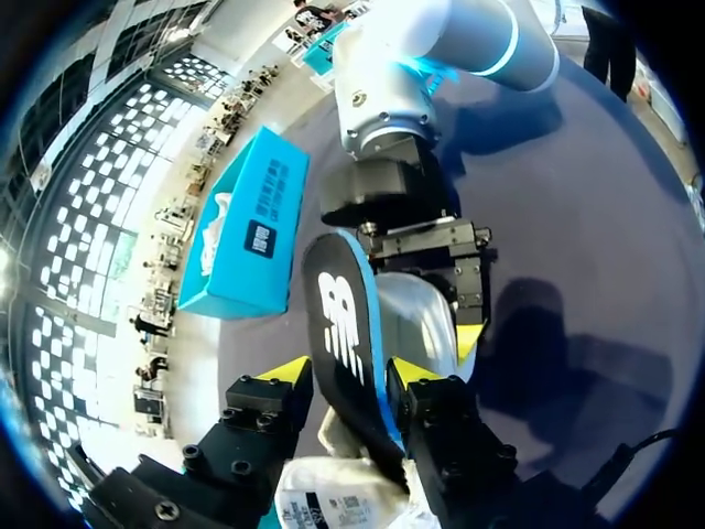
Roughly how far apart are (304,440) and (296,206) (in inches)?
16.20

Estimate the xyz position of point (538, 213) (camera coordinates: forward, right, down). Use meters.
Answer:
(0.170, 0.185, -0.056)

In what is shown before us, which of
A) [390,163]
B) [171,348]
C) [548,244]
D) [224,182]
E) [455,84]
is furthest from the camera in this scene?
[171,348]

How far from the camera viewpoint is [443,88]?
0.968ft

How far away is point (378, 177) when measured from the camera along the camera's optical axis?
0.409 ft

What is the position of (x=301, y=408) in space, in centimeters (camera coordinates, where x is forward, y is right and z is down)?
(9.4, -2.3, 6.4)

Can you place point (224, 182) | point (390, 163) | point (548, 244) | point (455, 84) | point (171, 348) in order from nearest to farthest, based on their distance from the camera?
point (390, 163) → point (548, 244) → point (455, 84) → point (224, 182) → point (171, 348)

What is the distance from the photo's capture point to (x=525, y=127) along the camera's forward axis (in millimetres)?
188

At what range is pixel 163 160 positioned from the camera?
5.248 meters

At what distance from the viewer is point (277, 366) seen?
1.156 feet

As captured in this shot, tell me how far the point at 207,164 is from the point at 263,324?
344.01 inches

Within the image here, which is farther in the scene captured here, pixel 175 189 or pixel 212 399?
pixel 175 189

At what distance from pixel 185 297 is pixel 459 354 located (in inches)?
22.80

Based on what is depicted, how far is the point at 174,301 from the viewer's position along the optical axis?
5357mm

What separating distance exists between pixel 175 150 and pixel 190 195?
71.10 inches

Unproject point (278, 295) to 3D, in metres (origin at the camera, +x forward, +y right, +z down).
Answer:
(0.368, -0.119, 0.042)

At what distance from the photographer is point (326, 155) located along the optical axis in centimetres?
44.9

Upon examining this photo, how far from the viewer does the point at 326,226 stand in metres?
0.372

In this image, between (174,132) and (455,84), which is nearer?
(455,84)

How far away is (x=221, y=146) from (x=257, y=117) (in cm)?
245.4

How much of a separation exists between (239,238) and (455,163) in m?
0.326

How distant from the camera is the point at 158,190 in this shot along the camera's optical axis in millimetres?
5325
